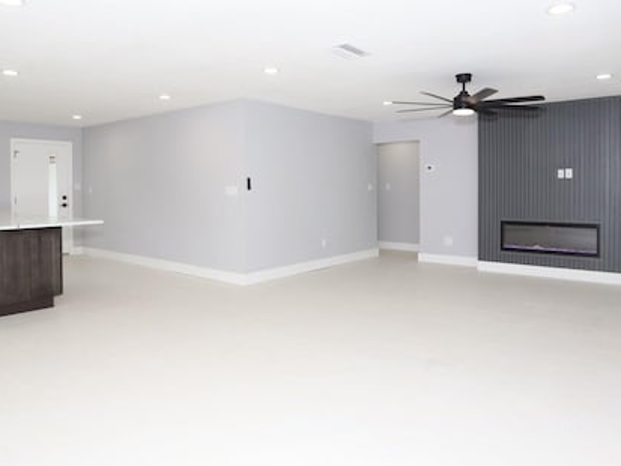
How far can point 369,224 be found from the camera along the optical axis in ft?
29.5

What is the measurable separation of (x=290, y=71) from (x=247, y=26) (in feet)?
4.67

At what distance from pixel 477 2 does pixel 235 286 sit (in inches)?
170

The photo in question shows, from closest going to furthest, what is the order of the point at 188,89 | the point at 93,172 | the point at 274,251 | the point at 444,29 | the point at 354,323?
1. the point at 444,29
2. the point at 354,323
3. the point at 188,89
4. the point at 274,251
5. the point at 93,172

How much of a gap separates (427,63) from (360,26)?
1.30 meters

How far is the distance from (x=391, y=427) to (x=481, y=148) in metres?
5.82

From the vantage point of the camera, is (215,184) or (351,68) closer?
(351,68)

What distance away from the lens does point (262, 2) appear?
3.32m

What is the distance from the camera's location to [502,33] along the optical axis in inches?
157

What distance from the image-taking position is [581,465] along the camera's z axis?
90.9 inches

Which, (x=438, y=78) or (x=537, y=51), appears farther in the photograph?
(x=438, y=78)

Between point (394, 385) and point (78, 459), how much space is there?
5.80 ft

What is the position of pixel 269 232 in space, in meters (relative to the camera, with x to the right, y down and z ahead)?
(-0.53, -0.01, 7.07)

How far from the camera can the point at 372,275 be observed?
7.27m

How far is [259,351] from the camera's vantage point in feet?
13.0

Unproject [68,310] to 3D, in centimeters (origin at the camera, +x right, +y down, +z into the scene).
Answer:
(-237, 76, 527)

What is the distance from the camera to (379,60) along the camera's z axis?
478 cm

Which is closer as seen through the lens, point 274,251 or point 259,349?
point 259,349

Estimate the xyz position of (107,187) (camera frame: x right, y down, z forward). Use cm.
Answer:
(-337, -76, 892)

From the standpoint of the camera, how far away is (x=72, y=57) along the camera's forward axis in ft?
15.1

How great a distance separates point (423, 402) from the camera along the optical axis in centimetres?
301

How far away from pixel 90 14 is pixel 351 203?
551 centimetres

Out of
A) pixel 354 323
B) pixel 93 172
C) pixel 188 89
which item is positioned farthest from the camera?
pixel 93 172
